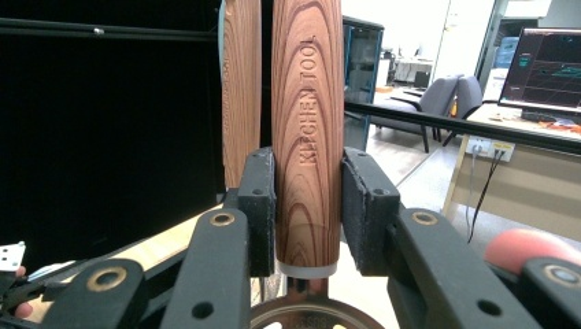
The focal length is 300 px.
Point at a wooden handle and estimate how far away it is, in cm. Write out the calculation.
Position in the image: (307, 29)
Opposite edges: (273, 139), (341, 139)
Apparent size = 341 - 273 = 68 px
Physical size ≈ 2.2 cm
Distance from the camera = focal length * physical size / apparent size = 300 * 2.2 / 68 = 9.7 cm
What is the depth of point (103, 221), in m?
1.131
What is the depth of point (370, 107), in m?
1.138
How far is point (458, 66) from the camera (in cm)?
377.6
